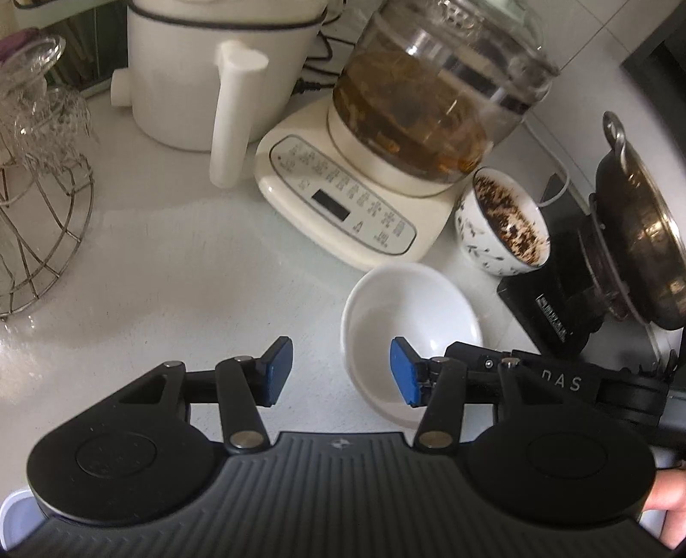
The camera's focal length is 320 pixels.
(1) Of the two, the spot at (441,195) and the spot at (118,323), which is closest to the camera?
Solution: Pretty sure it's the spot at (118,323).
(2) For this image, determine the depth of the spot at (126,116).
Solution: 9.5 inches or so.
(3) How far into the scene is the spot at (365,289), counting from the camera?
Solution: Close to 8.4 inches.
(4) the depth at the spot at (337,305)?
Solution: 9.9 inches.
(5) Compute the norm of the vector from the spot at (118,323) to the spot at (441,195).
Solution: Roughly 11.9 inches in a straight line.
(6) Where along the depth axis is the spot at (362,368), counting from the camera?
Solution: Roughly 9.3 inches from the viewpoint.
